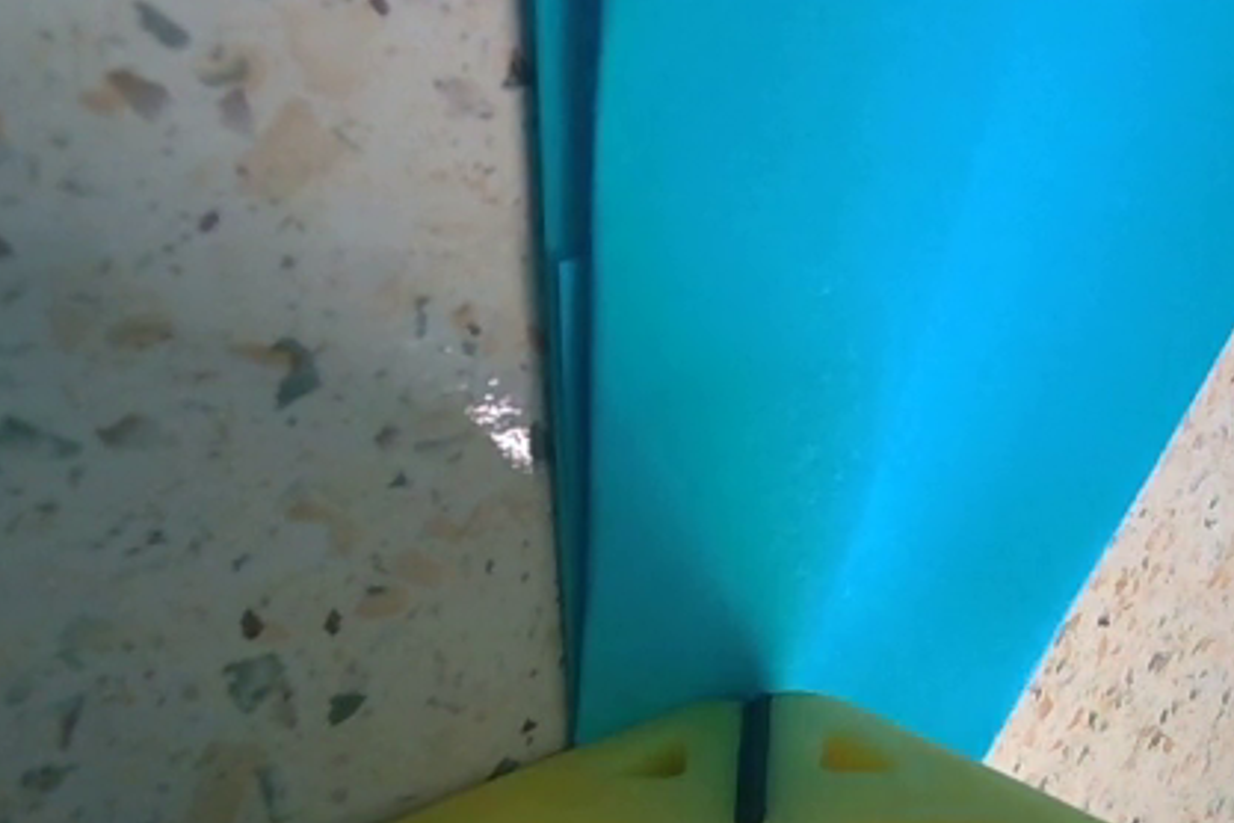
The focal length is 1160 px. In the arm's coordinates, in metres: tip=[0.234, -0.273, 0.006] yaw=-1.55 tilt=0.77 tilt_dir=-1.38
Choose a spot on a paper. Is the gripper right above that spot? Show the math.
Paper: at (972, 158)
Going straight down, the gripper lands at: (734, 745)
Error right in the image ≈ 0.027 m
Error up in the image ≈ 0.045 m
Image right, in the arm's axes = (cos(yaw), sin(yaw)) = (cos(-1.55), sin(-1.55)) = (0.021, -1.000)
Image up, in the arm's axes = (-sin(yaw), cos(yaw)) = (1.000, 0.021)
Move = error right × image right + error up × image up = 0.027 × (0.021, -1.000) + 0.045 × (1.000, 0.021) = (0.046, -0.026) m
Target = tip + move = (0.234, -0.273) + (0.046, -0.026) = (0.280, -0.299) m
Length of the move = √(0.046² + (-0.026)²) = 0.053 m
Lined up (within 0.02 m)? 0.053 ≥ 0.02, so no
